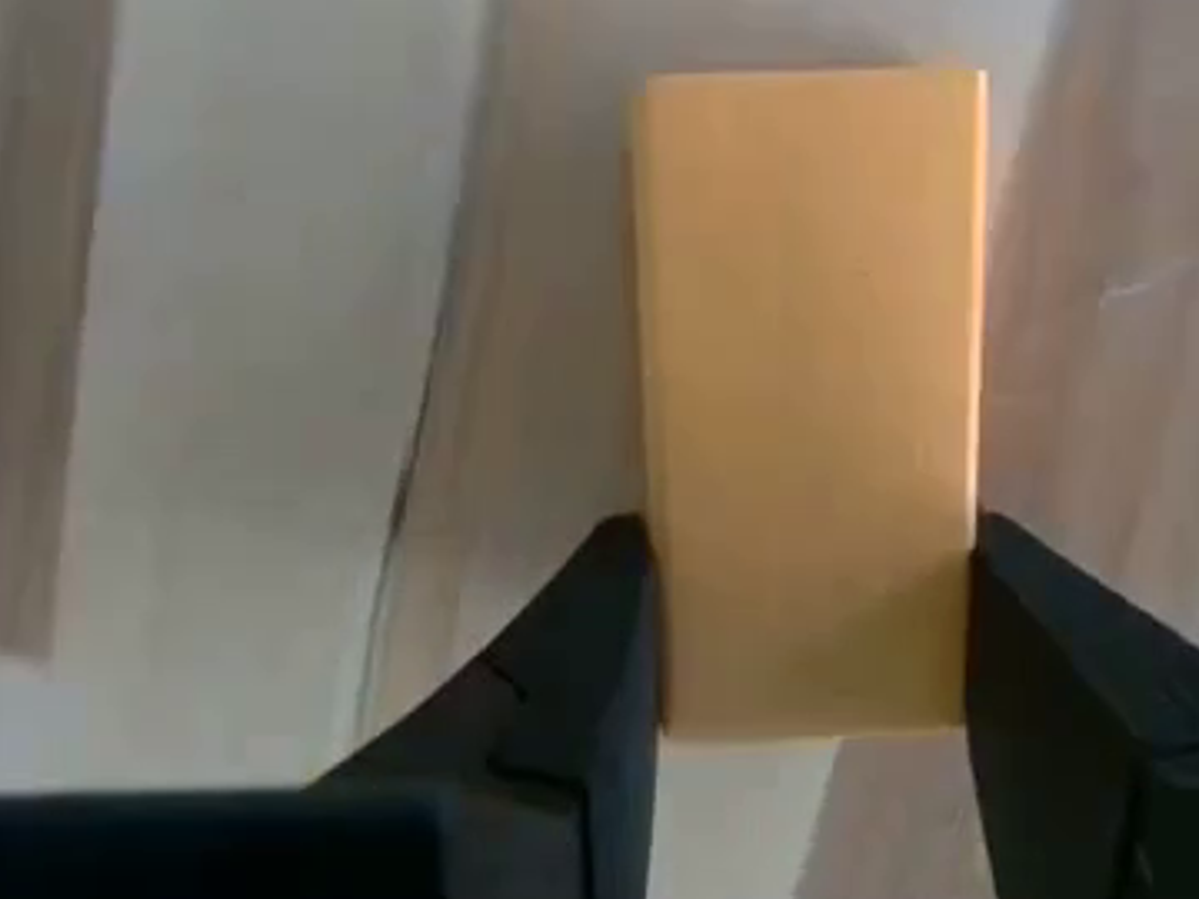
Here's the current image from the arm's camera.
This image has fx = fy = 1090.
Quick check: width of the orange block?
0.028 m
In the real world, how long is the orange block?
0.057 m
